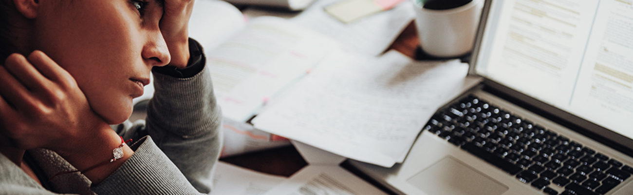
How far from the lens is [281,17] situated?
1.00 m

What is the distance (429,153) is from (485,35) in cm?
19

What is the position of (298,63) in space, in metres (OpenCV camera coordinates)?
(-0.03, -0.06, 0.83)

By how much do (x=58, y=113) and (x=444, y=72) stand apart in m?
0.58

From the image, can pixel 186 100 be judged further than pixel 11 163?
Yes

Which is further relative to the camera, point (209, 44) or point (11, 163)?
point (209, 44)

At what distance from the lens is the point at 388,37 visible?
2.98ft

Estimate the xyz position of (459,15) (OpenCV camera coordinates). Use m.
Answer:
(0.23, -0.13, 0.76)

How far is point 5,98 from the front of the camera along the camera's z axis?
0.32 metres

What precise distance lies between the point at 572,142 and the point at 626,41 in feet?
0.46

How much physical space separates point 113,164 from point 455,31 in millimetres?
578

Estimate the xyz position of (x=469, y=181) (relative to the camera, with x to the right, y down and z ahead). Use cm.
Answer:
(18, 10, 57)

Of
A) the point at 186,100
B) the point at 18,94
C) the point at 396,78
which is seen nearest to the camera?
the point at 18,94

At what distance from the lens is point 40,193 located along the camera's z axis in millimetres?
339

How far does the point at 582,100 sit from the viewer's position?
591 millimetres

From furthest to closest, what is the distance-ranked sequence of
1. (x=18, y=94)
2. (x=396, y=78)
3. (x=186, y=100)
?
(x=396, y=78) → (x=186, y=100) → (x=18, y=94)

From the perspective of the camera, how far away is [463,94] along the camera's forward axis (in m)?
0.71

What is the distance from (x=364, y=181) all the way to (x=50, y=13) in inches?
16.4

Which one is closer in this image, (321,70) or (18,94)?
(18,94)

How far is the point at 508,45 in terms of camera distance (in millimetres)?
656

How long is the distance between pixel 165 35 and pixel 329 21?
52cm

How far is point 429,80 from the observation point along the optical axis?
75 cm

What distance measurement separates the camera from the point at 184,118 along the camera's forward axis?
23.0 inches
